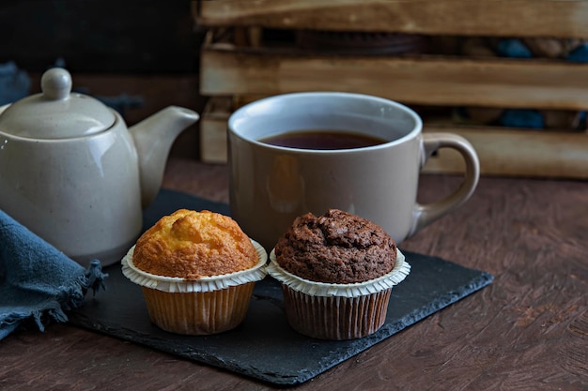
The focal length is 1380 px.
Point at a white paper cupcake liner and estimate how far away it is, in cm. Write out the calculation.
Position in the image: (194, 283)
Endpoints: (127, 278), (266, 272)
Apparent size = sqrt((266 - 127)**2 + (278 - 272)**2) = 139 px
True size ~ 7.0 cm
Depth = focal length * true size / apparent size = 1380 * 7.0 / 139 = 69.5 cm
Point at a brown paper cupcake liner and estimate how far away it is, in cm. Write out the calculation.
Position in the image: (337, 303)
Endpoints: (285, 303), (388, 301)
Apparent size = sqrt((388 - 285)**2 + (303 - 301)**2) = 103 px
True size ~ 5.2 cm
Depth = focal length * true size / apparent size = 1380 * 5.2 / 103 = 69.7 cm
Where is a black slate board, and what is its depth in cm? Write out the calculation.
Position in the image: (268, 313)
Endpoints: (72, 321), (489, 279)
Apparent size = sqrt((489 - 72)**2 + (321 - 279)**2) = 419 px
True size ~ 21.7 cm
Depth = focal length * true size / apparent size = 1380 * 21.7 / 419 = 71.5 cm
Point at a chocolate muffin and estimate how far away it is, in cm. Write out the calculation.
Position in the image: (337, 275)
Endpoints: (294, 220), (377, 329)
Apparent size = sqrt((377 - 294)**2 + (329 - 220)**2) = 137 px
True size ~ 6.9 cm
Depth = focal length * true size / apparent size = 1380 * 6.9 / 137 = 69.5 cm
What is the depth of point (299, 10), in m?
0.921
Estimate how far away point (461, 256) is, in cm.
81.3
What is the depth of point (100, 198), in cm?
76.1
